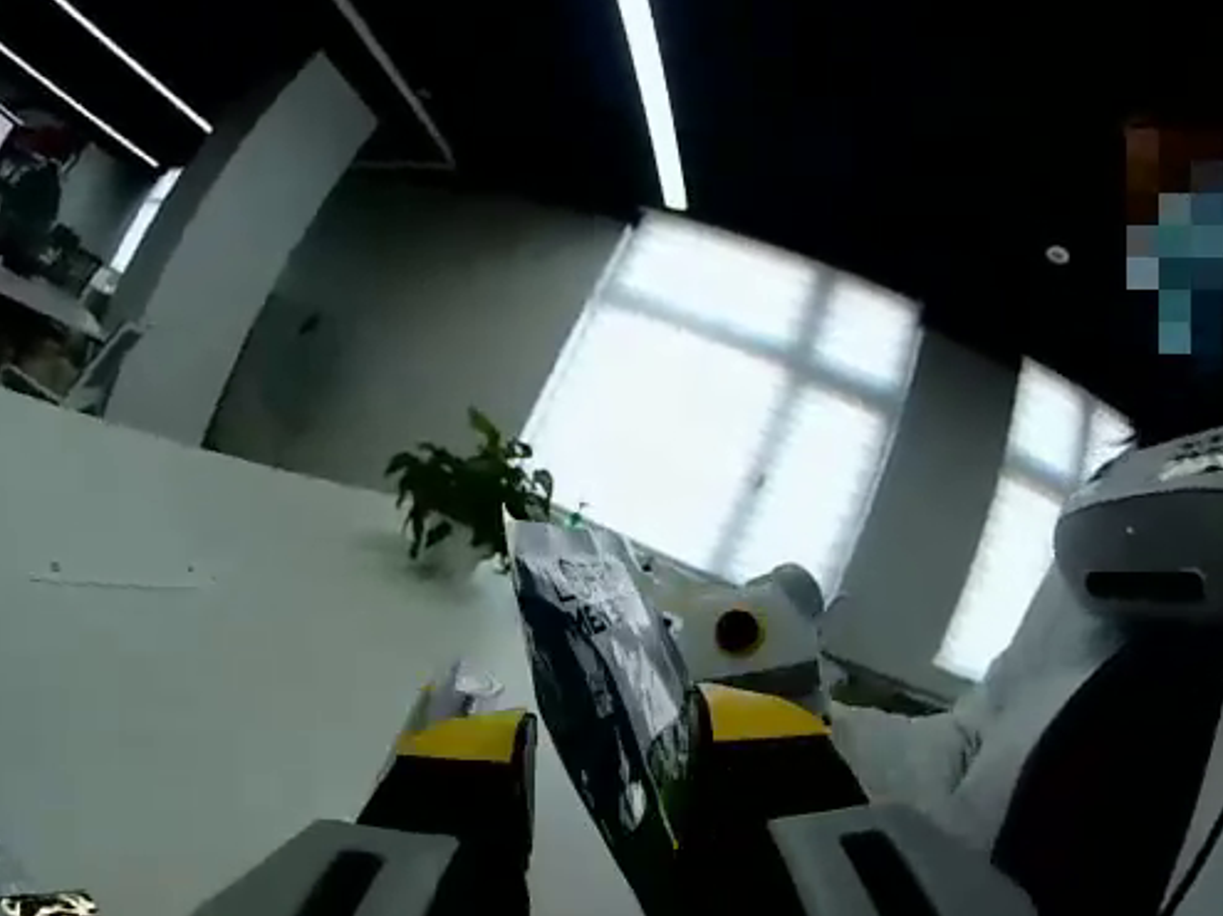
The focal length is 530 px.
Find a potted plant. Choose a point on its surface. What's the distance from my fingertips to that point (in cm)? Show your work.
Where the fingertips would meet: at (596, 654), depth ≈ 12.4 cm
Potted plant: at (461, 493), depth ≈ 104.8 cm
Forward = object depth - fingertip depth = 104.8 - 12.4 = 92.4 cm
Right of the fingertips ≈ -29.6 cm
Down from the fingertips ≈ 3.6 cm
Distance = sqrt(forward^2 + right^2 + down^2) = sqrt(92.4^2 + (-29.6)^2 + 3.6^2) = 97.1 cm
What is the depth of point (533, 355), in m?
2.80
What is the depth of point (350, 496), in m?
1.33
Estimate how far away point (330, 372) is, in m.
3.01
